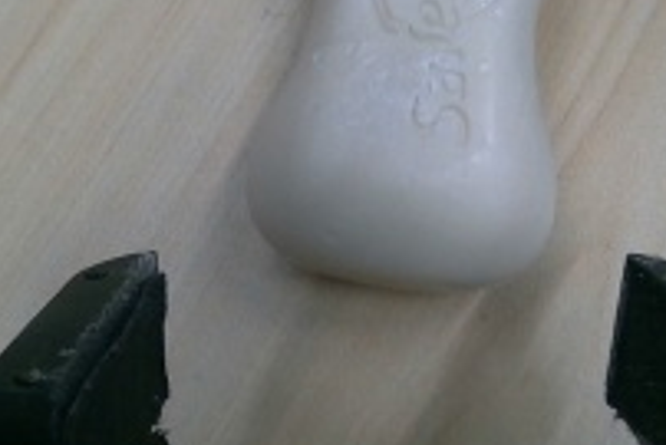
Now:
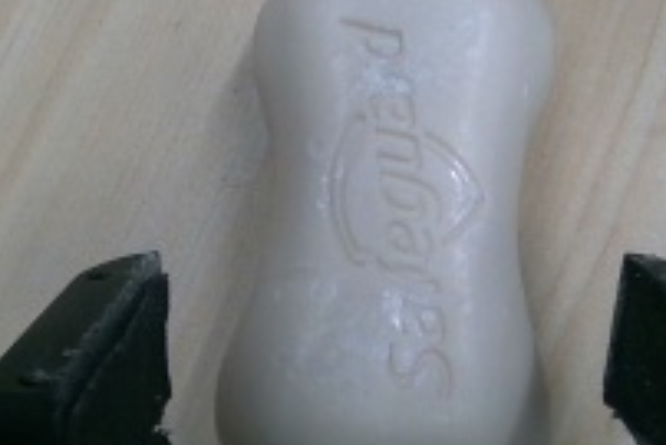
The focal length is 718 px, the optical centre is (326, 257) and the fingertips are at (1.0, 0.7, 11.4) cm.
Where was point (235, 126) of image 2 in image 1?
out of view
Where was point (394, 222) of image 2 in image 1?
[426, 1]
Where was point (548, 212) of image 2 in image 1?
[564, 55]
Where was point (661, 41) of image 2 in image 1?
out of view
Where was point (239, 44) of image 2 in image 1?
out of view
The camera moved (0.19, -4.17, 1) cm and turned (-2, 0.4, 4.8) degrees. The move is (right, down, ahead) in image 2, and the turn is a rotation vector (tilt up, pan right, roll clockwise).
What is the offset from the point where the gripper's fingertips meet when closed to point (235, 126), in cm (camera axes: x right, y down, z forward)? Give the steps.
Match in image 1: out of view, so can't triangulate
Estimated depth ≈ 14.2 cm
Right of the camera = (x − centre x) × depth / focal length = (235 − 326) × 14.2 / 718 = -1.8 cm
Down from the camera = (y − centre y) × depth / focal length = (126 − 257) × 14.2 / 718 = -2.6 cm
From the fingertips = (right, down, depth) − fingertips = (-1.8, -2.6, 14.2) − (1.0, 0.7, 11.4) = (-2.8, -3.3, 2.8) cm
Would the fingertips close on that exact spot? no
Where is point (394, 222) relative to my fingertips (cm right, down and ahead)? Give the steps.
Match in image 1: (426, 1)
Lens distortion: small
Corrected for the turn = (426, 1) rotated by (2, -0.4, -4.8) degrees = (399, -35)
Shift in y = -35 − 222 = -257 px
Pixels from centre = -35 − 257 = -292 px
Depth = (focal length × move down − pixels from centre × move ahead) / shift = (718 × (-4.17) − (-292) × 1) / (-257) = (-2994.06 − (-292)) / (-257) = -2702.06 / (-257) = 10.5 cm
Right of the camera = (x − centre x) × depth / focal length = (394 − 326) × 10.5 / 718 = 1.0 cm
Down from the camera = (y − centre y) × depth / focal length = (222 − 257) × 10.5 / 718 = -0.5 cm
From the fingertips = (right, down, depth) − fingertips = (1.0, -0.5, 10.5) − (1.0, 0.7, 11.4) = (0.0, -1.2, -0.9) cm
Would the fingertips close on that exact spot? maybe
